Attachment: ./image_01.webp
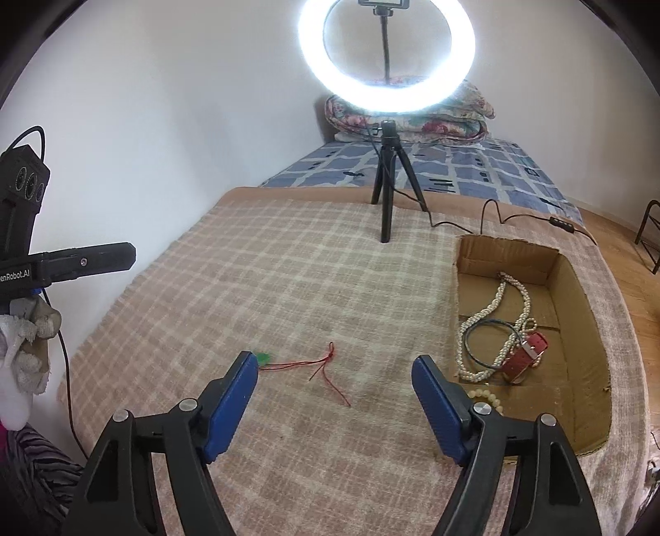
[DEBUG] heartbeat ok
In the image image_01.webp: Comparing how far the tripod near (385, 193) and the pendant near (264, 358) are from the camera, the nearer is the pendant.
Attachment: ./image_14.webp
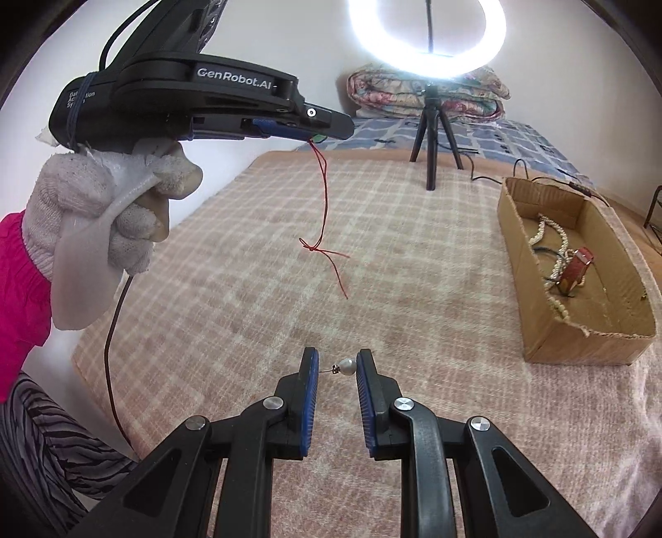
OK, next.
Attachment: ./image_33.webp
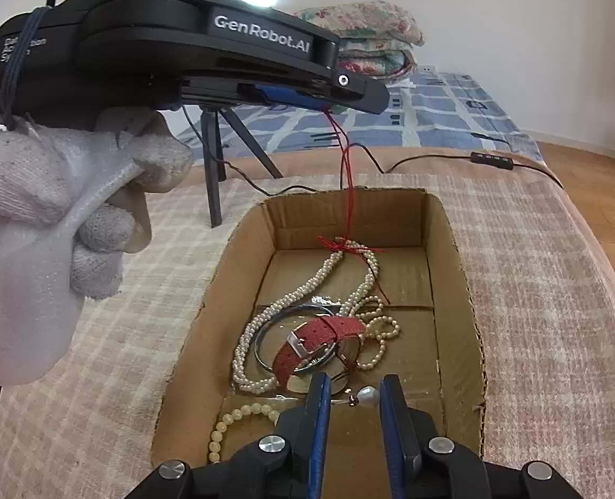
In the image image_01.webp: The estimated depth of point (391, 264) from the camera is 364 mm.
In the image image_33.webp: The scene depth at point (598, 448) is 124 mm.
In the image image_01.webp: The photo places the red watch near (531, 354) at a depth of 167 mm.
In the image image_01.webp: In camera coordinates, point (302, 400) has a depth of 238 mm.
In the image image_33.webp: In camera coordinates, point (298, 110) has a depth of 895 mm.
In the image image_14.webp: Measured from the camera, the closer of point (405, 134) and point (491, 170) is point (491, 170).
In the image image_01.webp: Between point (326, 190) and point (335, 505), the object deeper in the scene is point (326, 190).
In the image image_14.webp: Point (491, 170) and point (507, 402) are 490 mm apart.
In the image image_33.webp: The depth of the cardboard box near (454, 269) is 214 mm.
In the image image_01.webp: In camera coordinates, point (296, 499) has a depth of 164 mm.
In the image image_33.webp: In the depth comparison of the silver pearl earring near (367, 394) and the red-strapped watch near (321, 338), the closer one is the silver pearl earring.
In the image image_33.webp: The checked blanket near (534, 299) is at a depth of 236 mm.
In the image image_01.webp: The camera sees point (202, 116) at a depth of 508 mm.
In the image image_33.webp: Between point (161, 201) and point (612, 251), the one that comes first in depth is point (161, 201).
